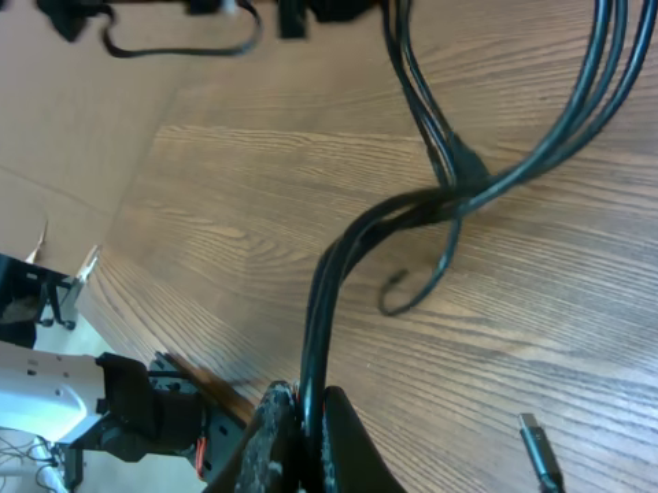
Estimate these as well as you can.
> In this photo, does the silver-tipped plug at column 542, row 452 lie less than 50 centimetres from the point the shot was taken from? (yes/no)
yes
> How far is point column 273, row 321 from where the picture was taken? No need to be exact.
roughly 0.53 metres
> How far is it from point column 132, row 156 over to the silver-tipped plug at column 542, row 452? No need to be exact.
roughly 0.91 metres
